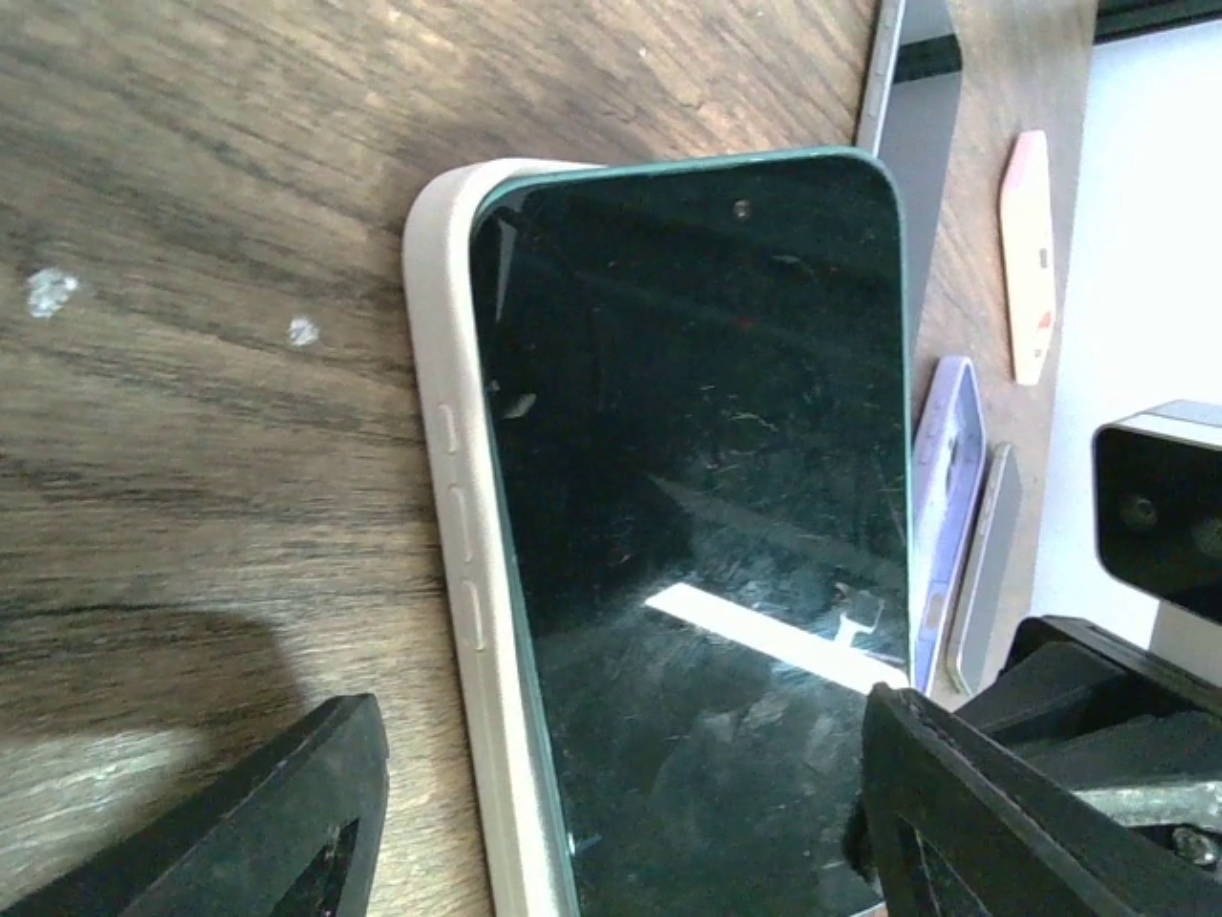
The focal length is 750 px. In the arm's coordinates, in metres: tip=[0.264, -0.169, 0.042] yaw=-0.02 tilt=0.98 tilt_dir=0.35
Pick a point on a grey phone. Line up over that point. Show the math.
Grey phone: pixel (974, 621)
Going straight down, the gripper lands at: (469, 684)
Gap right in the image ≈ 0.381 m
Gap up in the image ≈ -0.101 m, after correcting for the viewing angle (in raw pixels, the point is above the landing spot)
Image right, in the arm's axes = (cos(yaw), sin(yaw)) = (cos(-0.02), sin(-0.02)) = (1.000, -0.020)
Image up, in the arm's axes = (-sin(yaw), cos(yaw)) = (0.020, 1.000)
Move = gap right × image right + gap up × image up = 0.381 × (1.000, -0.020) + (-0.101) × (0.020, 1.000) = (0.379, -0.109) m
Target = tip + move = (0.264, -0.169) + (0.379, -0.109) = (0.643, -0.278) m
Length of the move = √(0.379² + (-0.109)²) = 0.394 m
Lined up already (within 0.02 m)? 0.394 ≥ 0.02, so no
